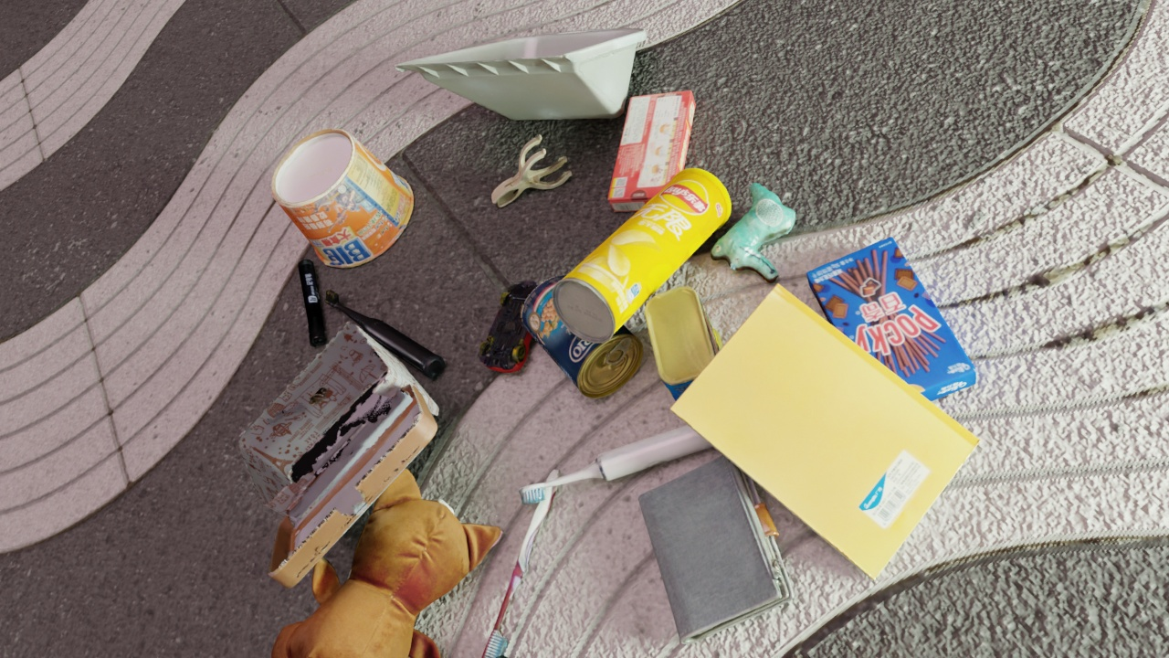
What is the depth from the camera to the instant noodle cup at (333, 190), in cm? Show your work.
Edge pixels: (301, 140), (385, 251)
Physical span parallel to the image plane: about 17.4 cm
Span in pixels = sqrt((385 - 301)^2 + (251 - 140)^2) = 139 px
Focal length: about 840 px
Distance from the camera = focal length * physical span / span in pixels = 840 * 17.4 / 139 = 105.2 cm
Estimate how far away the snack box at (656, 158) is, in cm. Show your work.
Edge pixels: (663, 93), (637, 210)
Physical span parallel to the image plane: about 13.5 cm
Span in pixels = sqrt((663 - 637)^2 + (210 - 93)^2) = 120 px
Distance from the camera = focal length * physical span / span in pixels = 840 * 13.5 / 120 = 94.5 cm
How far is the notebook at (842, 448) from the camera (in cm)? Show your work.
Edge pixels: (725, 343), (926, 511)
Physical span parallel to the image plane: about 21.3 cm
Span in pixels = sqrt((926 - 725)^2 + (511 - 343)^2) = 262 px
Distance from the camera = focal length * physical span / span in pixels = 840 * 21.3 / 262 = 68.3 cm
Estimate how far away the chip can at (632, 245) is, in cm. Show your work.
Edge pixels: (716, 177), (566, 328)
Physical span parallel to the image plane: about 20.4 cm
Span in pixels = sqrt((716 - 566)^2 + (328 - 177)^2) = 213 px
Distance from the camera = focal length * physical span / span in pixels = 840 * 20.4 / 213 = 80.5 cm
